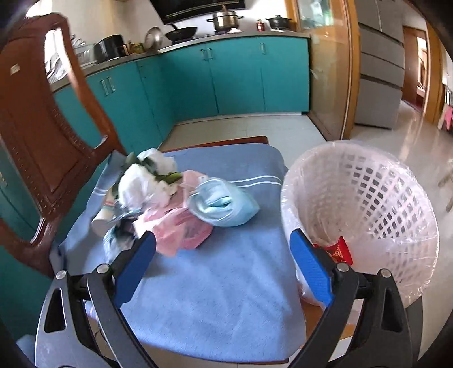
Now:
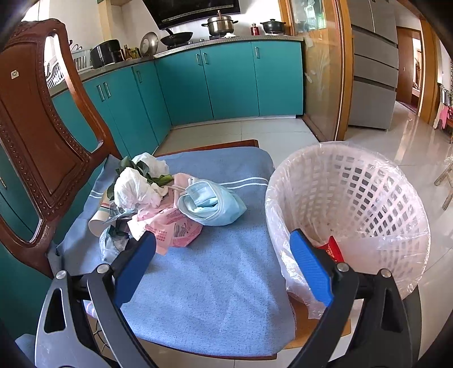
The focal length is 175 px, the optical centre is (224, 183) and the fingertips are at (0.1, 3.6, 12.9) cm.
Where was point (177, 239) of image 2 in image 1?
[187, 241]
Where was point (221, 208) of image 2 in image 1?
[235, 209]
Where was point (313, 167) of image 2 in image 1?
[325, 166]
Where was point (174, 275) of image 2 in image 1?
[183, 278]
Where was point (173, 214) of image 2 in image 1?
[183, 215]
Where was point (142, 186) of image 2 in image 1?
[150, 185]
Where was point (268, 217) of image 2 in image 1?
[284, 219]
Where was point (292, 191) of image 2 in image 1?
[305, 191]
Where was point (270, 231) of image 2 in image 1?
[287, 233]
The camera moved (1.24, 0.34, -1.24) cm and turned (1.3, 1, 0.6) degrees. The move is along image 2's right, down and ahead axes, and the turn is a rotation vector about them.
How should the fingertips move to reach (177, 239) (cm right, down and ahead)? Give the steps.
In image 1: (187, 241)
Lens distortion: small
Without the rotation = (187, 241) rotated by (-1.3, -1, -0.6) degrees = (184, 246)
Shift in x = 184 - 177 = 7 px, too small to triangulate
Depth ≈ 21.7 cm
Right of the camera ≈ -6.2 cm
Down from the camera ≈ 7.4 cm
From the fingertips = (right, down, depth) - fingertips = (-6.2, 7.4, 21.7) - (0.1, 3.6, 12.9) = (-6.3, 3.8, 8.8) cm
Would the fingertips close on that exact spot? no
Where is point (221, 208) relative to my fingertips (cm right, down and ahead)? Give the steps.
In image 1: (235, 209)
Lens distortion: small
Without the rotation = (235, 209) rotated by (-1.3, -1, -0.6) degrees = (232, 213)
Shift in x = 232 - 221 = 11 px
Pixels from centre = 232 - 224 = 8 px
Depth = (focal length · move right - pixels from centre · move ahead) / shift = (175 · 1.24 - 8 · (-1.24)) / 11 = (217 - (-9.92)) / 11 = 226.92 / 11 = 20.6 cm
Right of the camera = (x - centre x) · depth / focal length = (221 - 224) · 20.6 / 175 = -0.4 cm
Down from the camera = (y - centre y) · depth / focal length = (208 - 183) · 20.6 / 175 = 2.9 cm
From the fingertips = (right, down, depth) - fingertips = (-0.4, 2.9, 20.6) - (0.1, 3.6, 12.9) = (-0.5, -0.7, 7.7) cm
Would the fingertips close on that exact spot? no
